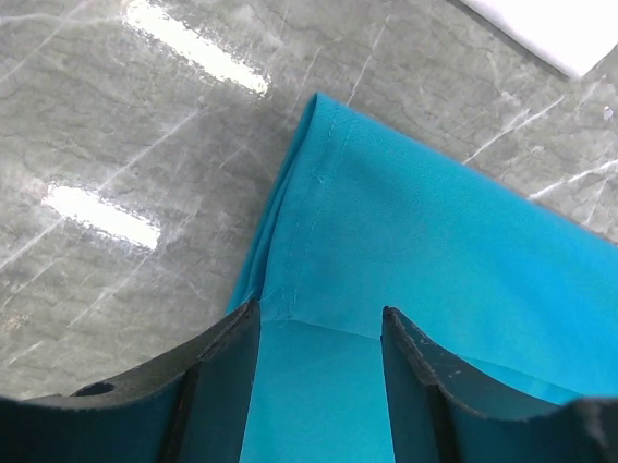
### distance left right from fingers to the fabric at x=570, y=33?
Right by 11.6 centimeters.

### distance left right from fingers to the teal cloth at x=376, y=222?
Right by 2.5 centimeters.

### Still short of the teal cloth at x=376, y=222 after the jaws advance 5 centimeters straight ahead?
Yes.

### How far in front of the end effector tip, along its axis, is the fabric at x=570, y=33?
~13.4 centimeters.

